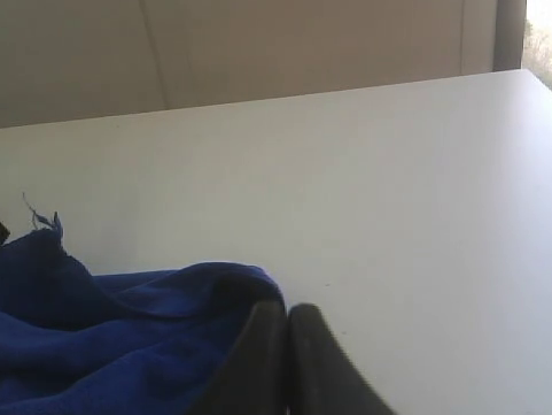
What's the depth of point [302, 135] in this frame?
633 mm

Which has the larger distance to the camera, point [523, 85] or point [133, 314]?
Point [523, 85]

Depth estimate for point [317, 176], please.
547 mm

